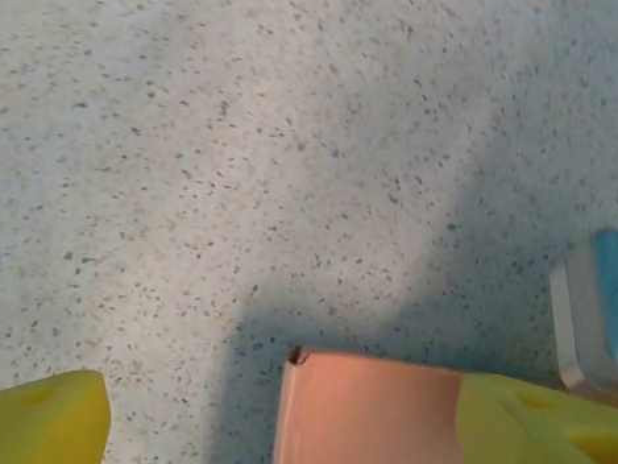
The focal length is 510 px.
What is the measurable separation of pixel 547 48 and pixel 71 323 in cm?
27.7

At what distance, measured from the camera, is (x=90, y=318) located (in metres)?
0.251

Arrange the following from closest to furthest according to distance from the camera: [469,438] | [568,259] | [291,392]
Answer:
[469,438] → [568,259] → [291,392]

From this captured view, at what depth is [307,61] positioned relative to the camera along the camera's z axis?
26.0 centimetres

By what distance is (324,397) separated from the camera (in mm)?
250

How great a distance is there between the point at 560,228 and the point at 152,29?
0.754 ft

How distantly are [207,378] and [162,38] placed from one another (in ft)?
0.573

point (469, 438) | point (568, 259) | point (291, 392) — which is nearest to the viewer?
point (469, 438)

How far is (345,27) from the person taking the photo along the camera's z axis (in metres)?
0.261

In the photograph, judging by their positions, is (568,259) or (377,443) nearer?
(568,259)

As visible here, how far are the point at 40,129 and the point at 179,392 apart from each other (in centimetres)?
15.2

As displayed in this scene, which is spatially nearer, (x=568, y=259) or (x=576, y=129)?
(x=568, y=259)

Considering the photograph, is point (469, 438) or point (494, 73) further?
point (494, 73)

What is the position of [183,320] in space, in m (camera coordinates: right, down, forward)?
(-0.062, 0.044, 0.252)

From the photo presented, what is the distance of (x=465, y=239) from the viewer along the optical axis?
0.258 m

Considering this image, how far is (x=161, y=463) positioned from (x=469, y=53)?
0.255 meters

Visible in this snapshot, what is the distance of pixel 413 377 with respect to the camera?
252 mm

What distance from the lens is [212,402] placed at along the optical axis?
251 mm

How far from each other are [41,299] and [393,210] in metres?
0.182

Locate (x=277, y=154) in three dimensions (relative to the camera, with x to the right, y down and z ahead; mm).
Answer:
(-16, -39, 257)

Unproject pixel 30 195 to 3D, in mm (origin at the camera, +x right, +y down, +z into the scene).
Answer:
(-143, -19, 253)

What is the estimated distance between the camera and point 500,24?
263mm

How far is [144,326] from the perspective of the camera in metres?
0.252
